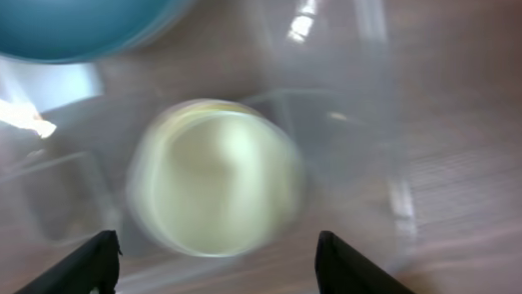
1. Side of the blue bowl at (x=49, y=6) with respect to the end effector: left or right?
left
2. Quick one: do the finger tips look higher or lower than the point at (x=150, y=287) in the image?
The finger tips are higher in the image.
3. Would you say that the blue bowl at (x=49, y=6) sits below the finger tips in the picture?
No.
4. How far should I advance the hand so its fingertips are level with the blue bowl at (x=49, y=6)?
About 17.9 cm along the axis.
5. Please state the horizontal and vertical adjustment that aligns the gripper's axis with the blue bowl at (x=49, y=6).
Move the gripper 12.3 cm left and 5.1 cm up.
